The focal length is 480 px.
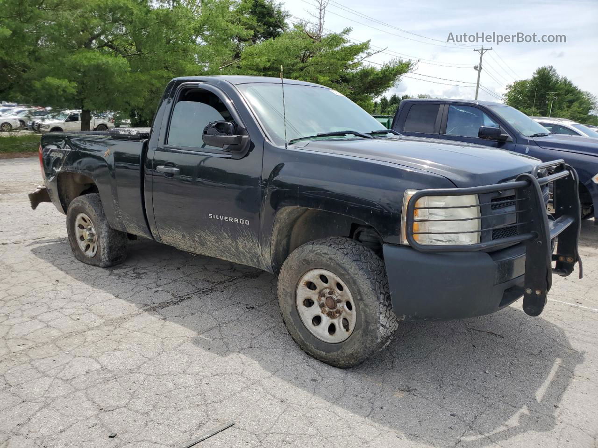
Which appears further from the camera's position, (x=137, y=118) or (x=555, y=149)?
(x=137, y=118)

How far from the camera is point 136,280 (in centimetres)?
483

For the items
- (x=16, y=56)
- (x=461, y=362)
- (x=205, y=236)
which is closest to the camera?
(x=461, y=362)

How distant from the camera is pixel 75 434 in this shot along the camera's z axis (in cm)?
249

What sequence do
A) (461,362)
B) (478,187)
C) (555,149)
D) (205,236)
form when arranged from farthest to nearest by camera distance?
1. (555,149)
2. (205,236)
3. (461,362)
4. (478,187)

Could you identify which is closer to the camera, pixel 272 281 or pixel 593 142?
pixel 272 281

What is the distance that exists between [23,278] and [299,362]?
3191mm

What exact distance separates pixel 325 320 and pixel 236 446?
103 centimetres

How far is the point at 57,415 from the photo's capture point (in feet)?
8.70

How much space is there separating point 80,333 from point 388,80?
27.0 meters

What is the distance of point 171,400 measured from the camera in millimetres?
2799

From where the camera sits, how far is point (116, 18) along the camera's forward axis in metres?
17.7

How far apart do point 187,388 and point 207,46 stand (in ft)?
62.4

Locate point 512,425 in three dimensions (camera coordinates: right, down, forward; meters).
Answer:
(1.16, 1.10, 2.61)

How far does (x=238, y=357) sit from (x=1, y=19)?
17.2 meters

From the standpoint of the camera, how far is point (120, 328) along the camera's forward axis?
12.3 ft

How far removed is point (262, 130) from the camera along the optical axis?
3.52 metres

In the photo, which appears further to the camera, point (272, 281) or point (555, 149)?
point (555, 149)

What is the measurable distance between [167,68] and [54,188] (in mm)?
15333

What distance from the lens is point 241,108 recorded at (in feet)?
12.0

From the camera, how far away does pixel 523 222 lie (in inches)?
112

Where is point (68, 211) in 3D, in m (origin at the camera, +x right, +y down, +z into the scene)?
(-2.53, -0.14, 5.30)

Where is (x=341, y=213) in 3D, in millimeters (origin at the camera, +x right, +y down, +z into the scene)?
(261, -62, 2971)
